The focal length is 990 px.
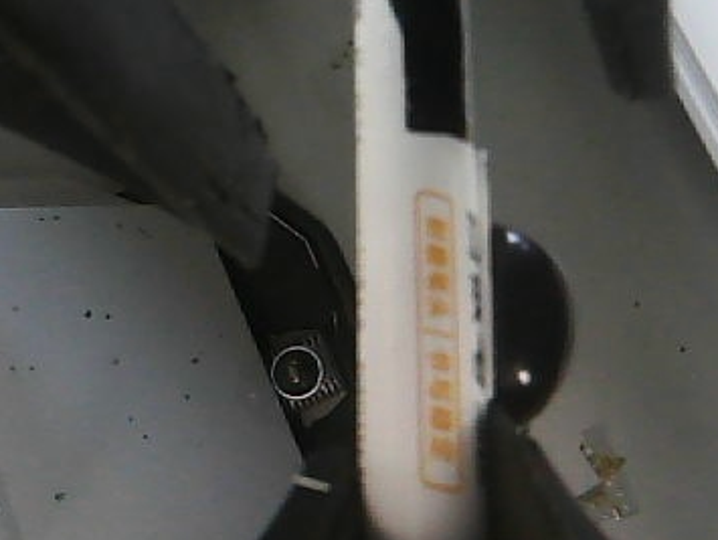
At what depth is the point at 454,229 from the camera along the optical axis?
4.47 inches

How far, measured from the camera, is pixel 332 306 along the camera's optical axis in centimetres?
100.3

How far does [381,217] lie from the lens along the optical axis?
0.113m

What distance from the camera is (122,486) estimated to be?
0.657 meters

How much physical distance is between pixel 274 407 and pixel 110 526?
274mm

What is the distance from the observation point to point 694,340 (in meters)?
1.020

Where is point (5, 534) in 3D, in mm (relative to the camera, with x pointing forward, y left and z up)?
(532, 182, -137)

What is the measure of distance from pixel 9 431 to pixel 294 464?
329mm

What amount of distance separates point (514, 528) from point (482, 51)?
1050 mm

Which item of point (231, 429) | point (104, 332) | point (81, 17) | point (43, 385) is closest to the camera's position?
point (81, 17)

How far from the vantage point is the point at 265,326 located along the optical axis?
95.3 centimetres

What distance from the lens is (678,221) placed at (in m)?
1.041

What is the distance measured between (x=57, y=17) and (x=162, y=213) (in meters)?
0.786

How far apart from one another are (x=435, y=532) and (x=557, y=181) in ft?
3.272

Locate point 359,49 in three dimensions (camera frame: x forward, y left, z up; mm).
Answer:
(121, 0, 27)

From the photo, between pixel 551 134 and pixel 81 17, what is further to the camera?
pixel 551 134

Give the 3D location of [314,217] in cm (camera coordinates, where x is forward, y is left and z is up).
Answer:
(109.5, 4.9, 5.8)

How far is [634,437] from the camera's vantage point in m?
1.018

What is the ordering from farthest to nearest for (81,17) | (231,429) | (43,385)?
(231,429) > (43,385) > (81,17)

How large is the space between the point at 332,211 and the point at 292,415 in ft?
0.875

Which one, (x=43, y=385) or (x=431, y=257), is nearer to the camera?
(x=431, y=257)

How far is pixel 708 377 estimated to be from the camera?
3.322 ft

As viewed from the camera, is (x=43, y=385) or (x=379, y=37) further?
(x=43, y=385)
